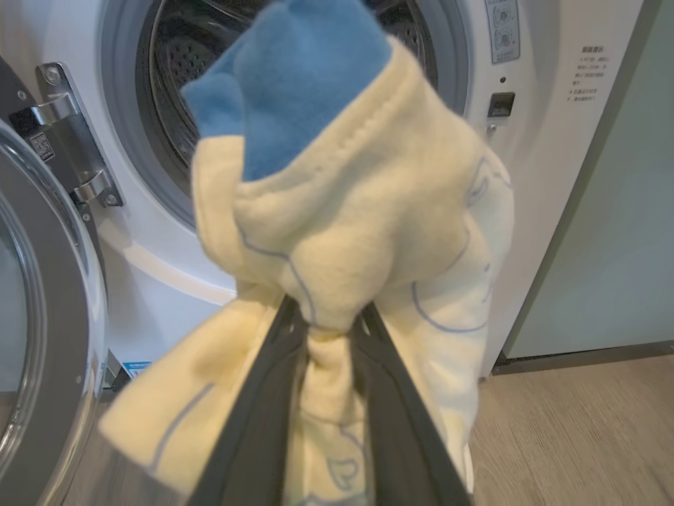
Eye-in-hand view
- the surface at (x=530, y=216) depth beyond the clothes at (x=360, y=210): 32.5 centimetres.
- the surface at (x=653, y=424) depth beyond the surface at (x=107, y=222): 19.0 centimetres.
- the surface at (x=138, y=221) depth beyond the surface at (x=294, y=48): 32.0 centimetres.
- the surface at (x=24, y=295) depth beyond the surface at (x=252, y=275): 17.0 centimetres.
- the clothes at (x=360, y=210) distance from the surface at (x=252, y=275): 3.4 centimetres.
